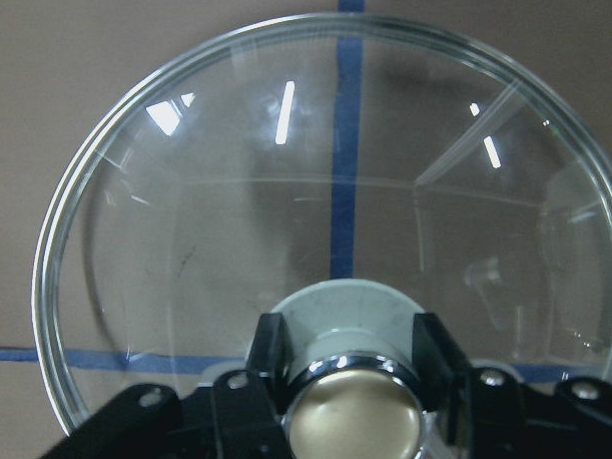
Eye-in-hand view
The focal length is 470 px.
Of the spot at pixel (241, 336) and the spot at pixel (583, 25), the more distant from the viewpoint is the spot at pixel (241, 336).
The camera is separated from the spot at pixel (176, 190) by 7.8 inches.
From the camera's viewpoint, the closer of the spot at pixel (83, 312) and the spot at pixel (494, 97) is the spot at pixel (494, 97).
